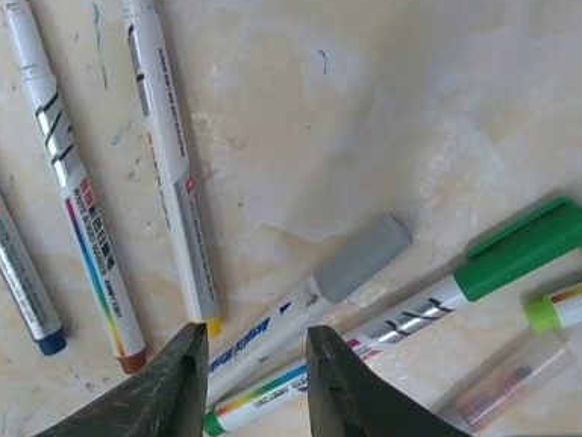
Input: Which has the larger distance to the camera, the surface at (547, 389) or the surface at (438, 52)?
Output: The surface at (547, 389)
Input: Can you measure the surface at (270, 194) to the surface at (6, 399)?
Output: 13.3 cm
Input: The surface at (264, 178) is how far from the camera?
Output: 18.3 cm
